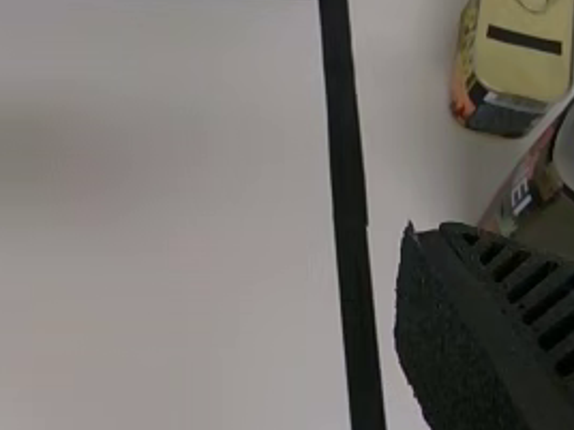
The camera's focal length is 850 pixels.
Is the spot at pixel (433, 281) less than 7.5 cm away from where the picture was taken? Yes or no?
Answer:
no
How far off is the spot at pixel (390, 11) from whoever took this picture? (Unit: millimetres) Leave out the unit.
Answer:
544
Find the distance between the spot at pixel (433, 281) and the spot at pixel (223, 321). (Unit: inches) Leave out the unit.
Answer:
14
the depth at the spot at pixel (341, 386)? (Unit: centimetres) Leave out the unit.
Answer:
45
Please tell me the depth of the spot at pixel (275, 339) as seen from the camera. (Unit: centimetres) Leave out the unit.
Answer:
45
